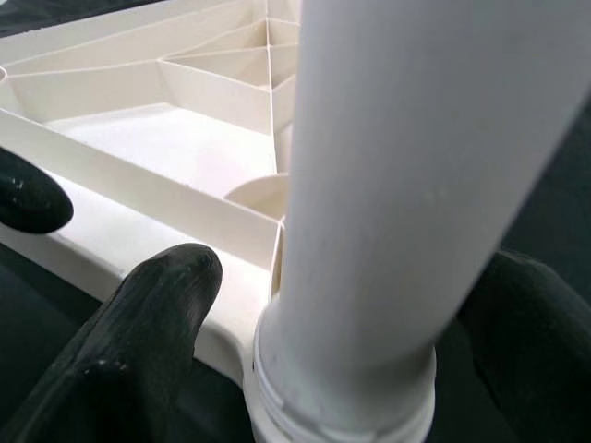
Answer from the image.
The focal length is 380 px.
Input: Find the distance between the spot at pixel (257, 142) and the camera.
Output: 24.7 centimeters
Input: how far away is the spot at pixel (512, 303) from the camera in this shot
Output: 6.9 centimeters
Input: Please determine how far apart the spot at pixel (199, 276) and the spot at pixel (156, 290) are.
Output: 1.3 centimeters
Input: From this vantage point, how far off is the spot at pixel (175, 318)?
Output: 6.8 centimeters
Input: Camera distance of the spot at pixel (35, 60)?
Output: 27.0 centimeters
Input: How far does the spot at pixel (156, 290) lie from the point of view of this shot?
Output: 6.8 centimeters
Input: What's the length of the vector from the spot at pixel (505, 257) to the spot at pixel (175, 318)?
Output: 6.6 centimeters
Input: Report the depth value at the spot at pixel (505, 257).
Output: 7.5 centimeters
